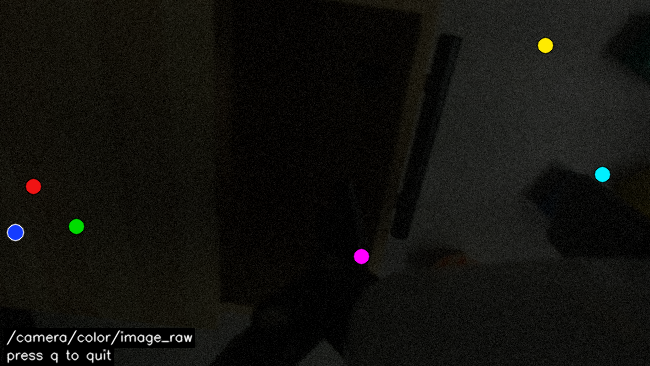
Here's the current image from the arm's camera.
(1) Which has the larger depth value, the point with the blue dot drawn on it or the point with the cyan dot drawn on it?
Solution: point with the cyan dot drawn on it
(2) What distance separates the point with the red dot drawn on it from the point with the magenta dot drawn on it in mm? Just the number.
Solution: 138
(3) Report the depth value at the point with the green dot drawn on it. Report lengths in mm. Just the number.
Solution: 159
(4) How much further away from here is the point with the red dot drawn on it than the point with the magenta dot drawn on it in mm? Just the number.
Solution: 36
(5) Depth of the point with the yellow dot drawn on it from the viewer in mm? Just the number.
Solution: 267
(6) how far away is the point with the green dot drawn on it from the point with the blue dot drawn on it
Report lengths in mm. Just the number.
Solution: 29
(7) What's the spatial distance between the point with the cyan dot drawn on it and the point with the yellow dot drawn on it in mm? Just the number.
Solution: 126
